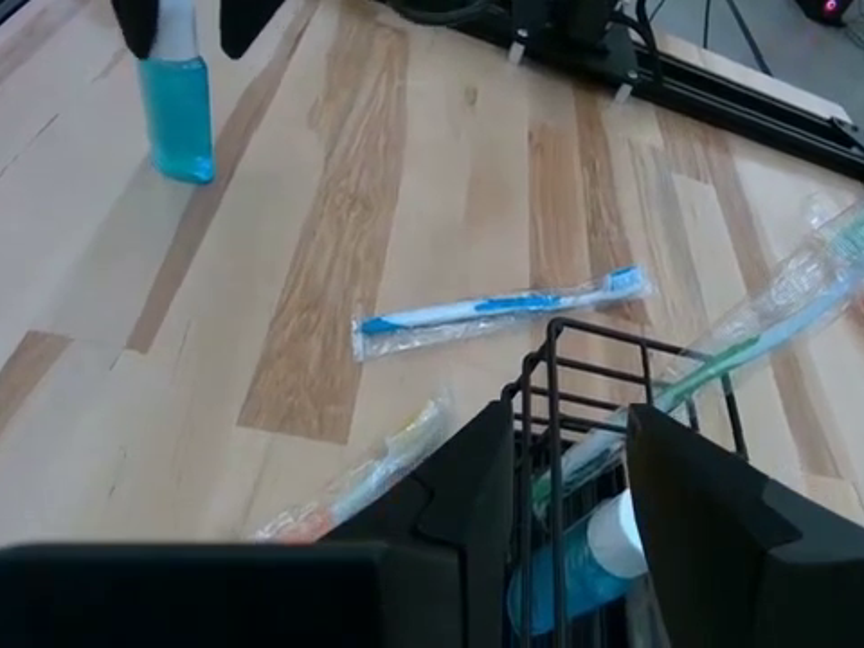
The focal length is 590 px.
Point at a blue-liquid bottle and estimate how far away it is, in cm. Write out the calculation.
Pixel: (173, 71)
Edges: (143, 95), (207, 89)
Size in pixels = √((207 − 143)² + (95 − 89)²) = 64 px
Real size ≈ 3.0 cm
Distance = focal length × real size ÷ size in pixels = 590 × 3.0 ÷ 64 = 27.7 cm
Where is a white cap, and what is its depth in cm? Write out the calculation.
Pixel: (612, 531)
Edges: (605, 502), (622, 576)
Size in pixels = √((622 − 605)² + (576 − 502)²) = 76 px
Real size ≈ 2.1 cm
Distance = focal length × real size ÷ size in pixels = 590 × 2.1 ÷ 76 = 16.3 cm
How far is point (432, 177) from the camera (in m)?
0.383
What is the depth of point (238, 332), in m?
0.269
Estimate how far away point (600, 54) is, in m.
0.528
